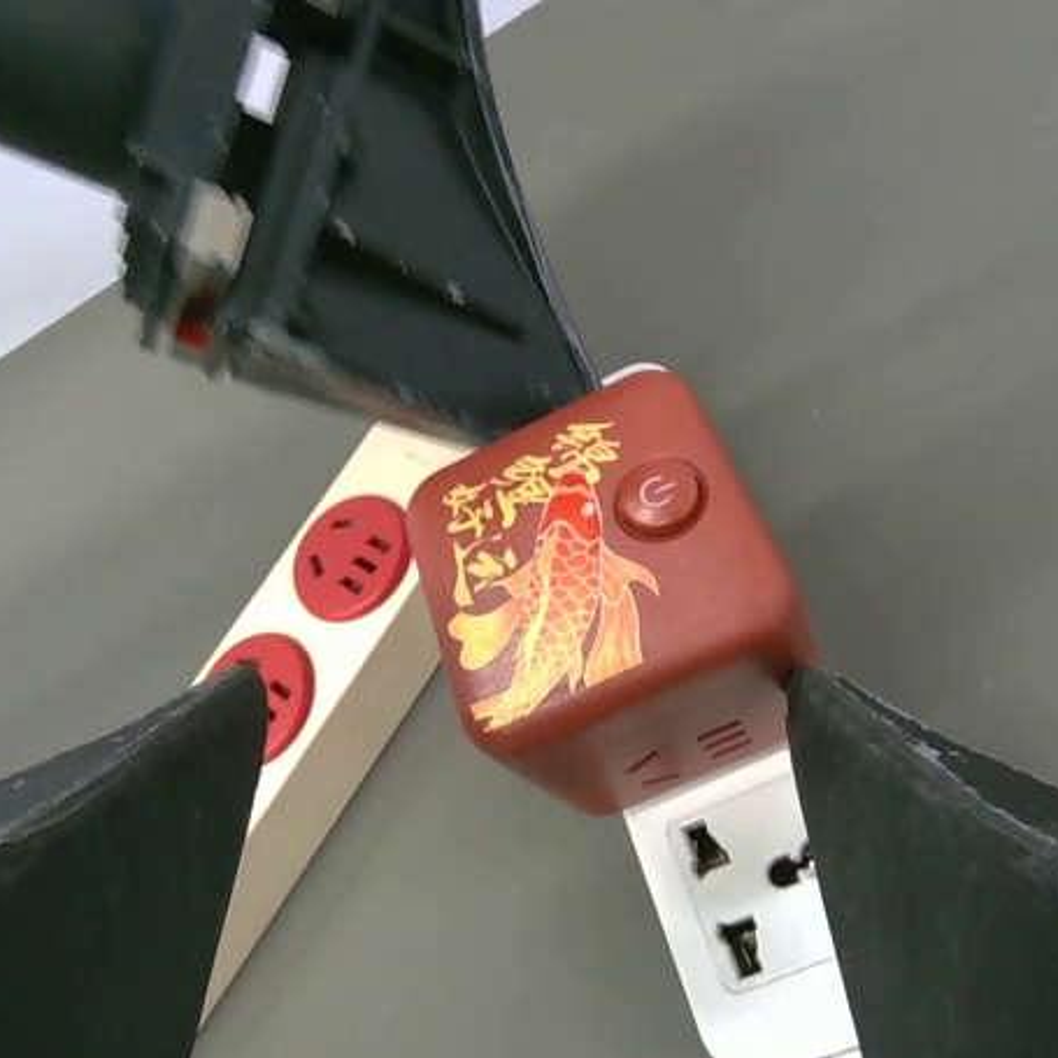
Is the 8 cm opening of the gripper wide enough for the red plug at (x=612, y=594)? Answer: Yes
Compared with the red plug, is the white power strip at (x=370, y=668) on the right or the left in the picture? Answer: Left
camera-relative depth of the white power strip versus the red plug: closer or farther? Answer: Farther
